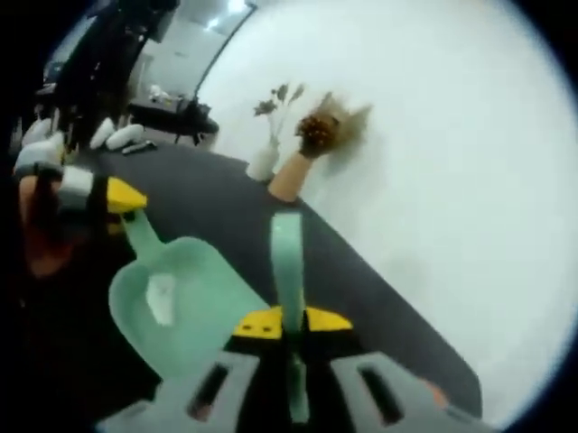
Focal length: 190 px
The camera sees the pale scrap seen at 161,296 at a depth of 129 mm.
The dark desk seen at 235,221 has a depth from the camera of 326 mm.
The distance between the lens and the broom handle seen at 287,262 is 66 mm.
